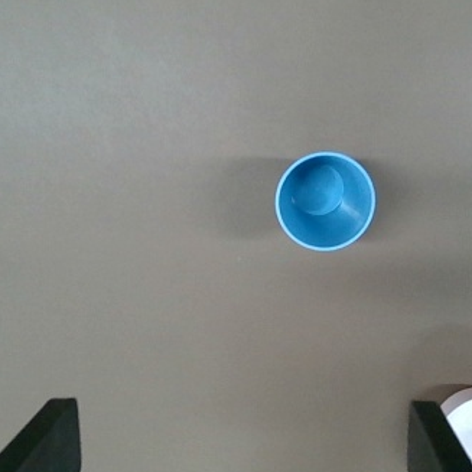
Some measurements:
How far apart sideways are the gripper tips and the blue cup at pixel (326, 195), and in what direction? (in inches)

2.3 inches to the right

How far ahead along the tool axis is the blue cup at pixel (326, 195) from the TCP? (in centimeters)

40.5 centimeters

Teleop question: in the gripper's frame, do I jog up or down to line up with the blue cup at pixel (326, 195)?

up

